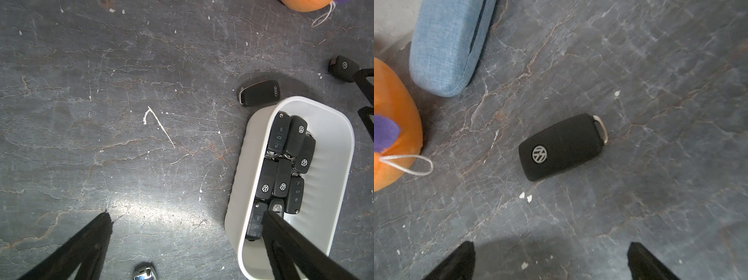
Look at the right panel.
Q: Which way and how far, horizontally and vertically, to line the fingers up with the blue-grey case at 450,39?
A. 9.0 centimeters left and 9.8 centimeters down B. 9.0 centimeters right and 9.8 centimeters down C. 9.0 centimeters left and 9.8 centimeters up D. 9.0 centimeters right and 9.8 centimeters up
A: C. 9.0 centimeters left and 9.8 centimeters up
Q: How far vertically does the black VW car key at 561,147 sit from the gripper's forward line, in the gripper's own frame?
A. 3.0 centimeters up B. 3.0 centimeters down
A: A. 3.0 centimeters up
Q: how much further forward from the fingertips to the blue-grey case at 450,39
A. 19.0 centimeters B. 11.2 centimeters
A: B. 11.2 centimeters
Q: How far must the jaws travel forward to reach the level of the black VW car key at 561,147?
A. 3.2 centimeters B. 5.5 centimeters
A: B. 5.5 centimeters
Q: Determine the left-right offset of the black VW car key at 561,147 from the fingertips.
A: 0.4 centimeters right.
